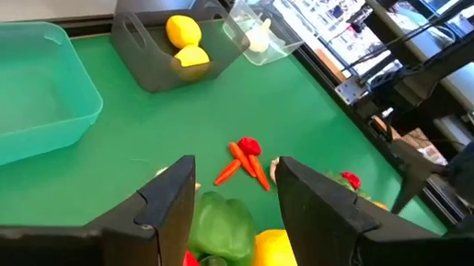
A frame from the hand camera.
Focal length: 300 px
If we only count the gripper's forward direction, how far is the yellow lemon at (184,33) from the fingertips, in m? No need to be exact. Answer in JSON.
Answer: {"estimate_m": 0.41}
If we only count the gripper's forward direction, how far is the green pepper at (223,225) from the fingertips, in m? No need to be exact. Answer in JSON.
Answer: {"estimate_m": 0.14}
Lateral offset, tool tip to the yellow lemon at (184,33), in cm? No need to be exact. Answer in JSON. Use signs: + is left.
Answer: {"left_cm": 4}
